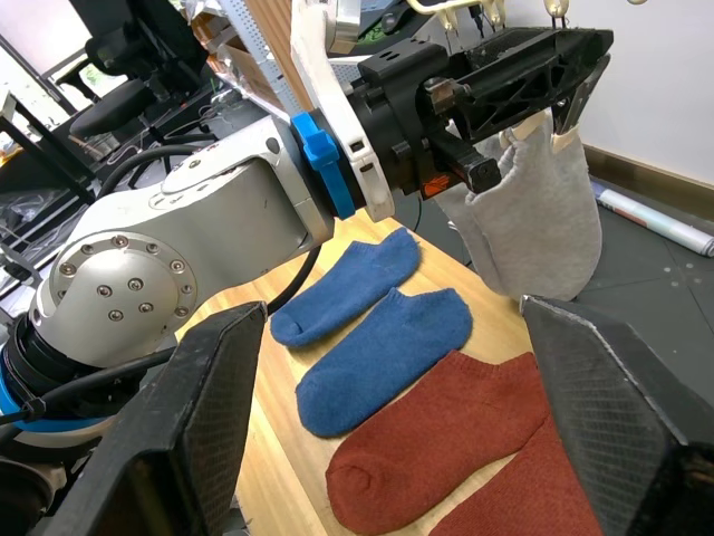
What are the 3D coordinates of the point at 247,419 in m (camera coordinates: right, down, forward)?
(-0.023, 0.032, 0.089)

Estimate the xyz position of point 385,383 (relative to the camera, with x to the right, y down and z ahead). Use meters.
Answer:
(0.024, 0.101, 0.370)

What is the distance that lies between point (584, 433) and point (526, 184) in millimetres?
227

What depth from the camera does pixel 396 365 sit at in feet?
1.24

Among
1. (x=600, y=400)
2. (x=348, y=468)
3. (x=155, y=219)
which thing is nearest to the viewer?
(x=600, y=400)

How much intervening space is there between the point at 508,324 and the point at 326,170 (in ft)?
0.82

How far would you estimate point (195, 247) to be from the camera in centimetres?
17.3

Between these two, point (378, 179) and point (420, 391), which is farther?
point (420, 391)

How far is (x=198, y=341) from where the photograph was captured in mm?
77

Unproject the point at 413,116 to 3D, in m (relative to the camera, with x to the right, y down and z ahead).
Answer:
(0.022, -0.059, 0.172)

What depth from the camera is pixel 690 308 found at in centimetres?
88.5

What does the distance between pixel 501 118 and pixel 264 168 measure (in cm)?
9.9

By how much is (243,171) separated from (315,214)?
0.03 meters

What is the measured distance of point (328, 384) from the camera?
0.39 meters

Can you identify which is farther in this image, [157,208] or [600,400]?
[157,208]

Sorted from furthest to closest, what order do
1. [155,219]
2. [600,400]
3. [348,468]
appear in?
[348,468], [155,219], [600,400]

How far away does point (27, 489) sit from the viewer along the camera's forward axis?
0.23 meters

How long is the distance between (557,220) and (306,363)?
26.0 cm

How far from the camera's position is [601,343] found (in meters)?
0.07

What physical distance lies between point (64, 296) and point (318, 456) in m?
0.25

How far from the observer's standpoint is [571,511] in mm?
261

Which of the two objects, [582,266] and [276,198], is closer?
[276,198]

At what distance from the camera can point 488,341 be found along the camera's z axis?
0.36 metres
